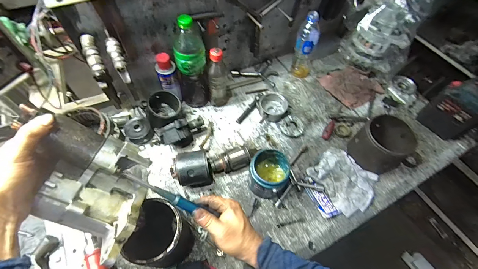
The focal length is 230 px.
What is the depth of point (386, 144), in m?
0.559
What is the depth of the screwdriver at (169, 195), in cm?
38.5
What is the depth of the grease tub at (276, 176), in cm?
56.2
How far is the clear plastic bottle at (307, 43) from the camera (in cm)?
73.1
